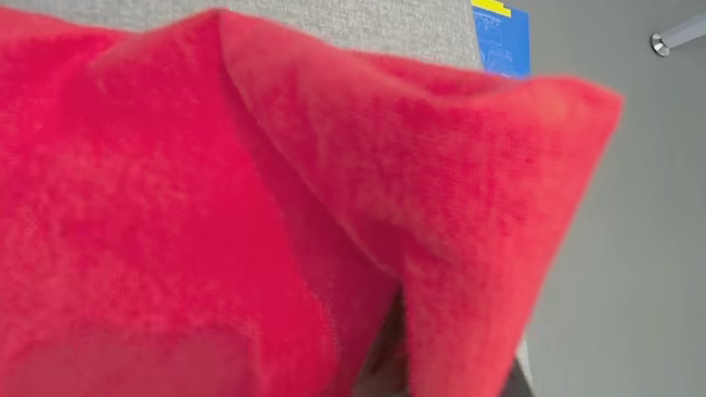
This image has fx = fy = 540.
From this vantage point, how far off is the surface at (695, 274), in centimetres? 84.7 centimeters
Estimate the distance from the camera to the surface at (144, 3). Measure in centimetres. 19.1 centimeters
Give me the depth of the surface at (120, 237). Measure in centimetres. 14.5 centimeters
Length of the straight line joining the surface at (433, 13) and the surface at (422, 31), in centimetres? 1.4 centimeters
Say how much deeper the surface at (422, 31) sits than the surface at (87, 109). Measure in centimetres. 9.3 centimeters
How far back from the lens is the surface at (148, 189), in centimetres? 14.3 centimeters
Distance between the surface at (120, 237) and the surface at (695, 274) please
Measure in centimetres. 96.0 centimeters
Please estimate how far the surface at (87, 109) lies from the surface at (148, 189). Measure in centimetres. 2.9 centimeters
